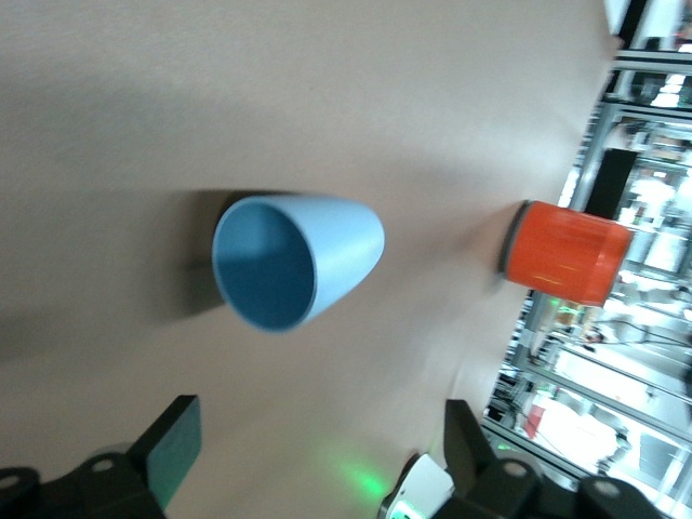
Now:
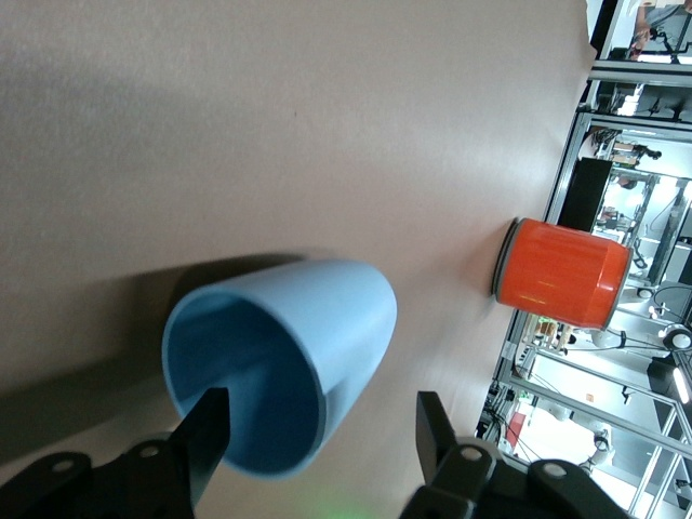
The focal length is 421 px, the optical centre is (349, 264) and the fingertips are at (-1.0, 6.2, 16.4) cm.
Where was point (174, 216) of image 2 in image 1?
[221, 153]
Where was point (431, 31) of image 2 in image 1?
[429, 26]
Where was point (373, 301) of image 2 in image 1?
[364, 234]
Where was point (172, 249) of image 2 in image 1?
[221, 176]
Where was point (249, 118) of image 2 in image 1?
[274, 89]
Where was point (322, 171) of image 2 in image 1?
[332, 134]
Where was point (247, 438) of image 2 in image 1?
[261, 302]
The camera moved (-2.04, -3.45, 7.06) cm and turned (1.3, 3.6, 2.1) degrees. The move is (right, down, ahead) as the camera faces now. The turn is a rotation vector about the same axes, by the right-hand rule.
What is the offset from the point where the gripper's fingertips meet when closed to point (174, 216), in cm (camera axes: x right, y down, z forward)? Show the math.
Match in image 1: (221, 153)
Lens distortion: small
Corrected for the turn = (221, 153) rotated by (-1.3, -3.6, -2.1) degrees = (188, 166)
Disparity in y = 166 - 216 = -50 px
Pixels from centre = 166 - 264 = -98 px
Depth = (focal length * move down - pixels from centre * move ahead) / disparity = (421 * (-3.45) - (-98) * 7.06) / (-50) = (-1452.45 - (-691.88)) / (-50) = -760.57 / (-50) = 15.2 cm
Right of the camera = (x - centre x) * depth / focal length = (174 - 349) * 15.2 / 421 = -6.3 cm
Down from the camera = (y - centre y) * depth / focal length = (216 - 264) * 15.2 / 421 = -1.7 cm
Offset = (right, down, depth) - fingertips = (-6.3, -1.7, 15.2) - (-1.0, 6.2, 16.4) = (-5.3, -7.9, -1.2) cm
Between the fingers? no
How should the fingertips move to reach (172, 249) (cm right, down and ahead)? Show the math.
Match in image 1: (221, 176)
Lens distortion: small
Corrected for the turn = (221, 176) rotated by (-1.3, -3.6, -2.1) degrees = (189, 189)
Disparity in y = 189 - 249 = -60 px
Pixels from centre = 189 - 264 = -75 px
Depth = (focal length * move down - pixels from centre * move ahead) / disparity = (421 * (-3.45) - (-75) * 7.06) / (-60) = (-1452.45 - (-529.5)) / (-60) = -922.95 / (-60) = 15.4 cm
Right of the camera = (x - centre x) * depth / focal length = (172 - 349) * 15.4 / 421 = -6.5 cm
Down from the camera = (y - centre y) * depth / focal length = (249 - 264) * 15.4 / 421 = -0.5 cm
Offset = (right, down, depth) - fingertips = (-6.5, -0.5, 15.4) - (-1.0, 6.2, 16.4) = (-5.5, -6.7, -1.0) cm
Between the fingers? no
